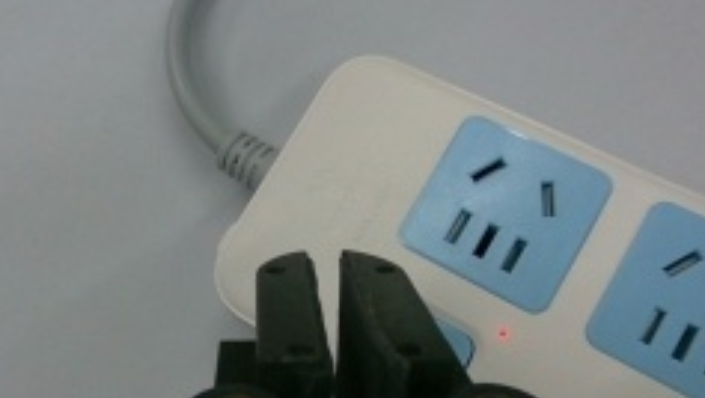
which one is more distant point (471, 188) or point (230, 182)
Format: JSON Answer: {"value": "point (230, 182)"}
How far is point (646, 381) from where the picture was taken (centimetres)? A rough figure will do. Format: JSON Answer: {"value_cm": 13}
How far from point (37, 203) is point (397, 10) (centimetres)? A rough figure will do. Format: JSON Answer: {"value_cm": 12}
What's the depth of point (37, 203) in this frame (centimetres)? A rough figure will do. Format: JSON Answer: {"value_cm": 18}
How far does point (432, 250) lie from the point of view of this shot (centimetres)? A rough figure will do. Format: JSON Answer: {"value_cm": 14}
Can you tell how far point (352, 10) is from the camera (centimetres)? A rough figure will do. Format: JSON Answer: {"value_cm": 20}
